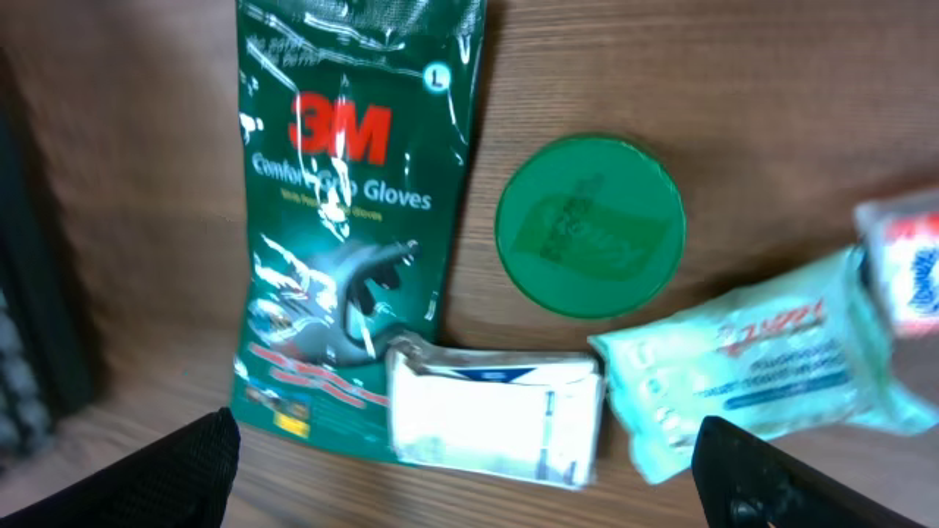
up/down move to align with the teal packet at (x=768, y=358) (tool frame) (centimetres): down 5.5
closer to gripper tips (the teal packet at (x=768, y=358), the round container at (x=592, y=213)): round container
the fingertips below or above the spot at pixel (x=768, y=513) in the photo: above
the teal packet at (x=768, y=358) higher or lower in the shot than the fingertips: higher
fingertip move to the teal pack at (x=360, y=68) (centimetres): left 5.6, up 6.1, forward 19.3
